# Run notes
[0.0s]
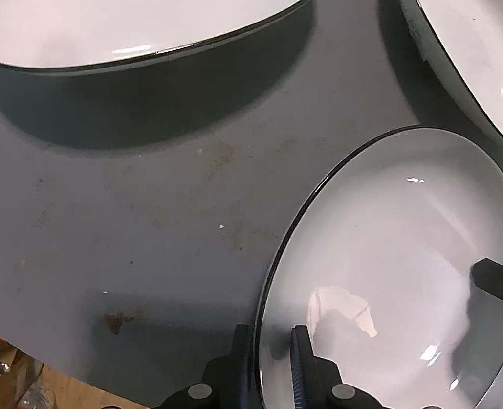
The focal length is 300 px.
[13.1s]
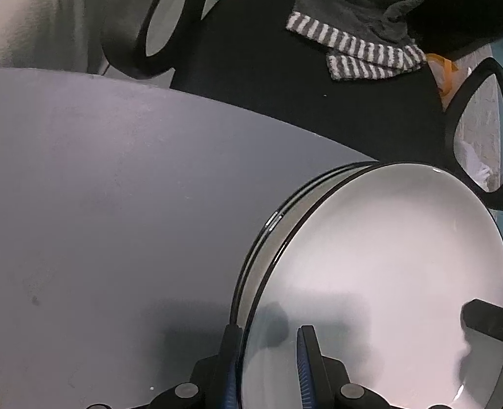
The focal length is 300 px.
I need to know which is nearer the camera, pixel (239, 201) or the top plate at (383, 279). The top plate at (383, 279)
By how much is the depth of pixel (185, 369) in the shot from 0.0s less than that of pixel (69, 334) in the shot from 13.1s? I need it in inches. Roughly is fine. 1 in
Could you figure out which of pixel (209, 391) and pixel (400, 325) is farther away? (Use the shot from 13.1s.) Pixel (400, 325)
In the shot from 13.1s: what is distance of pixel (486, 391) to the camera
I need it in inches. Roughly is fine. 4 in
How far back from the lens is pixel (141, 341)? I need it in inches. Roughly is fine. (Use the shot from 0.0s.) 4 in
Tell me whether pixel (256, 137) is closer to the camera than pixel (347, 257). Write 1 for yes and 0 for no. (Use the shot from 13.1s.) 0
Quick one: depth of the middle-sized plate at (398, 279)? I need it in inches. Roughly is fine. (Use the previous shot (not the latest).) 5 in
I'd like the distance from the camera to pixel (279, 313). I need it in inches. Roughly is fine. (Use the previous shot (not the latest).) 4 in
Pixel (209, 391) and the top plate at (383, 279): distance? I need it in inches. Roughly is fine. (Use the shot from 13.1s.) 4 in
